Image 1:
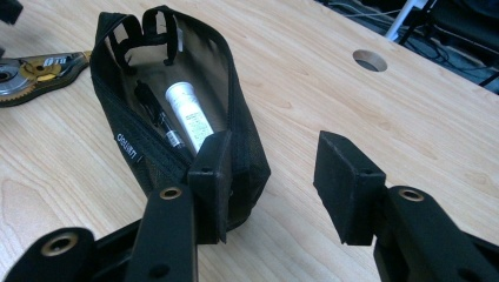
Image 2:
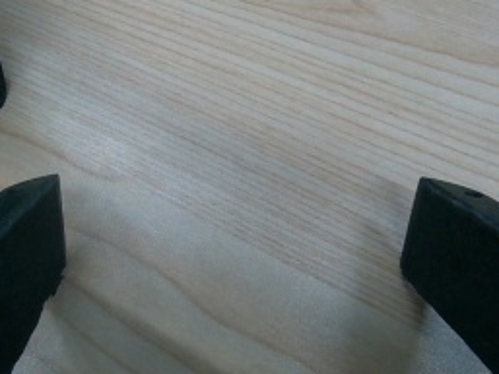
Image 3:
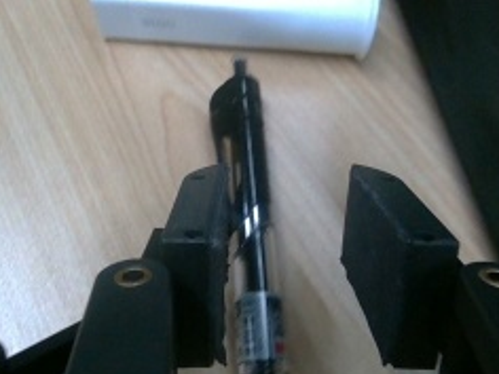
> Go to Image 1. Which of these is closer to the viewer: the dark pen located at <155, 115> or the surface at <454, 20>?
The dark pen located at <155, 115>
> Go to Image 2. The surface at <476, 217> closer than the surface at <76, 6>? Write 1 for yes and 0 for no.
1
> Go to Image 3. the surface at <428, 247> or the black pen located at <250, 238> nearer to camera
The surface at <428, 247>
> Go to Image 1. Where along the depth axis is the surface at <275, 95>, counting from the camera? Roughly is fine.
Roughly 0.28 m
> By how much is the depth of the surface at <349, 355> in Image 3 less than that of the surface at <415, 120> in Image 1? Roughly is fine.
0.18 m
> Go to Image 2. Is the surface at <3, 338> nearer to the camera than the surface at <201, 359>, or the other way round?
The surface at <3, 338>
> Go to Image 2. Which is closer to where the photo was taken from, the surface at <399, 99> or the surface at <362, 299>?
The surface at <362, 299>
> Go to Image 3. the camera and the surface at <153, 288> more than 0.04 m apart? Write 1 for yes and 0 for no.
1
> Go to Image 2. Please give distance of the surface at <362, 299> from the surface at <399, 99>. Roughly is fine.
Roughly 0.06 m
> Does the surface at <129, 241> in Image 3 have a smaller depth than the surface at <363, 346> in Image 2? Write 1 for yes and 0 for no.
0
